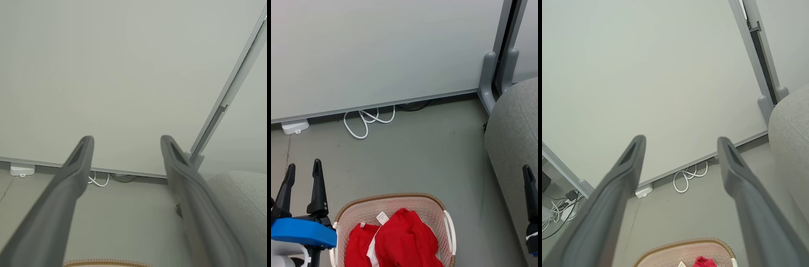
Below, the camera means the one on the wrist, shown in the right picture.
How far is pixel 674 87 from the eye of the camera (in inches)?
28.13

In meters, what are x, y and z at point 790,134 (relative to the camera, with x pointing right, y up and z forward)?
(0.233, -0.002, 0.356)

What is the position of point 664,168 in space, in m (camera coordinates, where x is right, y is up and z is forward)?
(-0.058, -0.175, 0.912)

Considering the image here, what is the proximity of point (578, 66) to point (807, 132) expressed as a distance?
2.483 feet

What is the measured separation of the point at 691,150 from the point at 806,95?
54.7 centimetres

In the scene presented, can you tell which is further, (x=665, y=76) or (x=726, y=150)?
(x=665, y=76)

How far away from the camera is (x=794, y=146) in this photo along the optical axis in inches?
13.20

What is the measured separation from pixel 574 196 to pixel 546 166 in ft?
5.085

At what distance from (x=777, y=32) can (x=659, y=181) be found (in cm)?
87.9

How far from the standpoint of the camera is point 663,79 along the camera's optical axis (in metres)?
0.701

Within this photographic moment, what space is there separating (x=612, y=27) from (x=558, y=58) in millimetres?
243

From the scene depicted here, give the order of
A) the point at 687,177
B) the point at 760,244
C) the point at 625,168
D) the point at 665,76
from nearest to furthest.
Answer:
1. the point at 760,244
2. the point at 625,168
3. the point at 665,76
4. the point at 687,177

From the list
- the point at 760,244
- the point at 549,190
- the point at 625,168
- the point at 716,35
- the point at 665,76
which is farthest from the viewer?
the point at 549,190

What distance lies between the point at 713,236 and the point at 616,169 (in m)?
0.649

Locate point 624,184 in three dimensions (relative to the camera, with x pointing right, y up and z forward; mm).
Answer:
(-22, -22, 78)

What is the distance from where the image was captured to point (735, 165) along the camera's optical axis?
8.2 cm

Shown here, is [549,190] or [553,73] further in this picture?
[549,190]

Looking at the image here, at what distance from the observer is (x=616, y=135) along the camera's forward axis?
0.830m

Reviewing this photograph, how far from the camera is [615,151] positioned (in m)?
0.872

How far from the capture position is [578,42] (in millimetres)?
651

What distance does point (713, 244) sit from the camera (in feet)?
1.444

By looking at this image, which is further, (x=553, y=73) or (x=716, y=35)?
(x=553, y=73)

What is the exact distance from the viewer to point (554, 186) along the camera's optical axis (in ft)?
6.142
